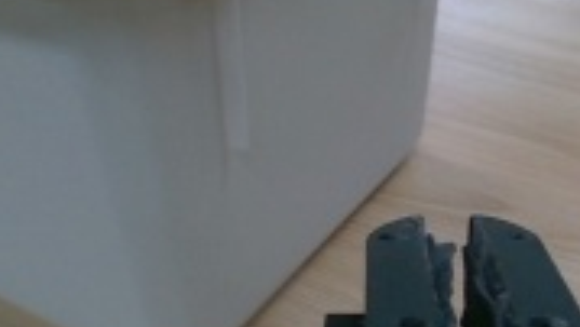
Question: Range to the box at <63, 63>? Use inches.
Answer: 5.7

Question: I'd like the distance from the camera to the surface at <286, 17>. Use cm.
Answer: 18.0

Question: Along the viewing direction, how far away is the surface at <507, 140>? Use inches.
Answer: 11.6

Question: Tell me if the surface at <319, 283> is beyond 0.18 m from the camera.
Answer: Yes

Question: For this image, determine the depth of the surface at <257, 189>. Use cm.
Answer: 19.3

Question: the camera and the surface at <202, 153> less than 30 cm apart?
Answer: Yes

